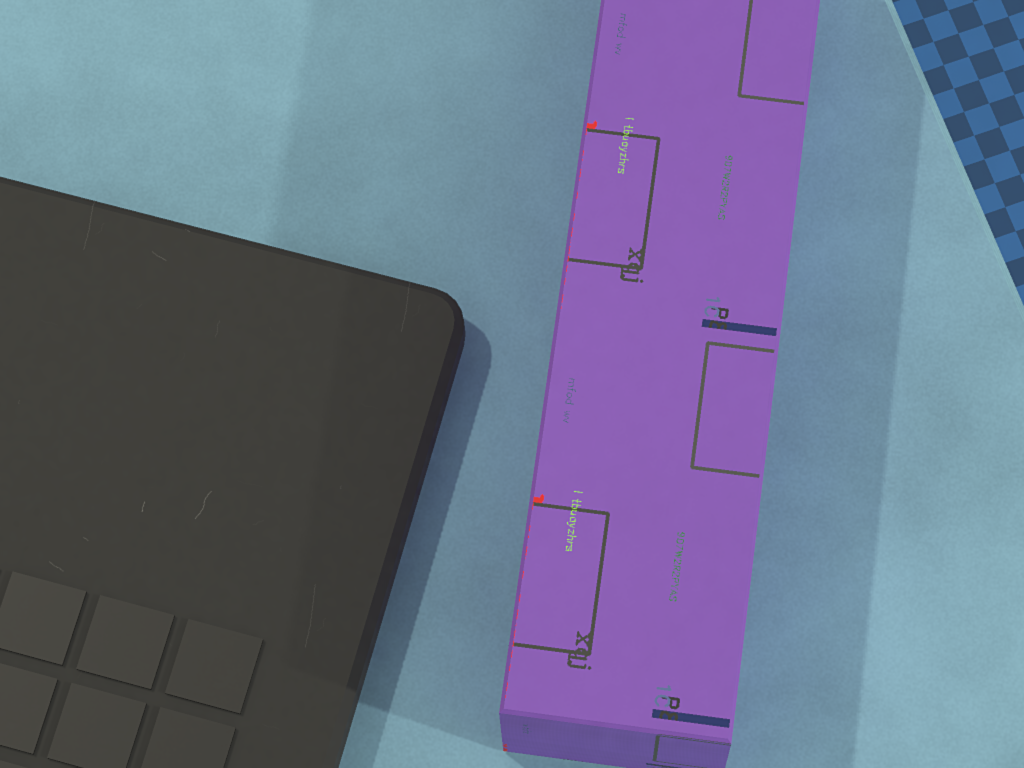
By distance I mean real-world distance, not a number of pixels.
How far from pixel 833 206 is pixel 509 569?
107 millimetres

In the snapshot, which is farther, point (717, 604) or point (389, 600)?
point (389, 600)

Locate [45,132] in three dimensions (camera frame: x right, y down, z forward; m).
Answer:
(-0.103, -0.055, 0.673)

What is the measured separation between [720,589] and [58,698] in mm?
137

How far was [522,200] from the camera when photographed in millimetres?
666

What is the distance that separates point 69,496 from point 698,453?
0.133 meters

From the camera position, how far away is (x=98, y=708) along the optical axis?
24.42 inches

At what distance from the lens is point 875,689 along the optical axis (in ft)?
2.073

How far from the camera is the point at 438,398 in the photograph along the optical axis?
2.104ft

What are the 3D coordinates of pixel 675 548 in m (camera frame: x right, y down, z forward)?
(0.032, 0.032, 0.600)

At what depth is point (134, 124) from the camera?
2.209 ft

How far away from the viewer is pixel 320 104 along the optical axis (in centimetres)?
67.4

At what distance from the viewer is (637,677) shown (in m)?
0.592

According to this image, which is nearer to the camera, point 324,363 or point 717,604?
point 717,604

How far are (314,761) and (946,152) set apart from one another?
0.192 meters

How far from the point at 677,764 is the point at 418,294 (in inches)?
4.48

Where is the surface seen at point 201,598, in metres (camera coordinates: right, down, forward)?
(-0.064, 0.044, 0.628)

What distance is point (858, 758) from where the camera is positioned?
24.70 inches

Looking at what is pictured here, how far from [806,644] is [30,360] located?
0.173 m

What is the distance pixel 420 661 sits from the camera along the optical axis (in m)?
0.635
